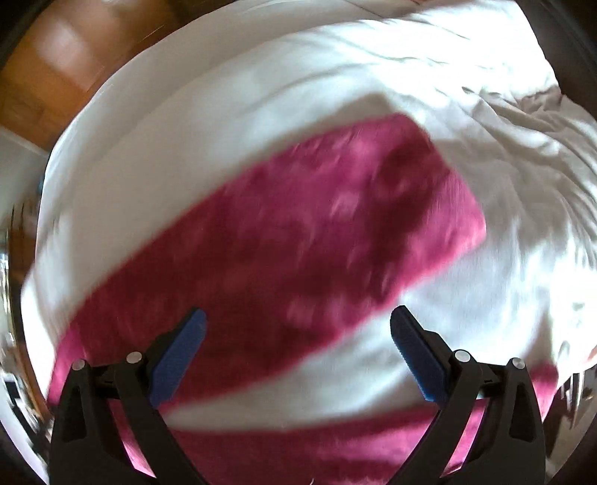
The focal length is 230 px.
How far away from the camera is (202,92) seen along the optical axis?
0.843 feet

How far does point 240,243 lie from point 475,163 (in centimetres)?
26.5

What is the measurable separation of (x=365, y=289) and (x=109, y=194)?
37.9 centimetres

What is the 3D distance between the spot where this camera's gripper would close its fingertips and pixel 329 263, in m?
0.079

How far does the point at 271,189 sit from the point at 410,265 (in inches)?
5.66

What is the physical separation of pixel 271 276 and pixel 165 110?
29.9cm

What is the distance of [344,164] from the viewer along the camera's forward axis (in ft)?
0.664

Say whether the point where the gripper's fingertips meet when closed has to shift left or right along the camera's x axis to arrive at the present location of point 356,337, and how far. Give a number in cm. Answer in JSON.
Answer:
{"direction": "right", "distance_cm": 5.4}

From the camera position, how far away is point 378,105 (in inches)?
8.31

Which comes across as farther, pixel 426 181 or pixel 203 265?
pixel 203 265

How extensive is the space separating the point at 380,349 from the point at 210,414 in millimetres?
213

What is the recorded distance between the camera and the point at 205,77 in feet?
0.854

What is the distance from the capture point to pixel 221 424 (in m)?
0.209

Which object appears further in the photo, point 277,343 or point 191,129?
point 191,129

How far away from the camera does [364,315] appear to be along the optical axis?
18.6cm

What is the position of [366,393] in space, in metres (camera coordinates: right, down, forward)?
(0.071, 0.150, 0.194)

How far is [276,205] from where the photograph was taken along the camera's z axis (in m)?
0.216

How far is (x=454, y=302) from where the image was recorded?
169mm

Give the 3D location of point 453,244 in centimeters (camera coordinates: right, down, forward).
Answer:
(12.5, 0.0, 15.4)

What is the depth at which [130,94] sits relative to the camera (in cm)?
56.7

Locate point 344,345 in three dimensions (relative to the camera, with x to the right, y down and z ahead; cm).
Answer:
(4.4, 9.4, 20.0)

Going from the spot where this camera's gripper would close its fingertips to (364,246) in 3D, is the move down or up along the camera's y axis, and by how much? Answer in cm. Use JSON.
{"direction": "up", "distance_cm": 3.6}

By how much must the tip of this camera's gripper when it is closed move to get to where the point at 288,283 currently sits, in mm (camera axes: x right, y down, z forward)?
(-9, -3, 73)

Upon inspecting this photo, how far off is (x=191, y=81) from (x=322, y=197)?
0.288 m
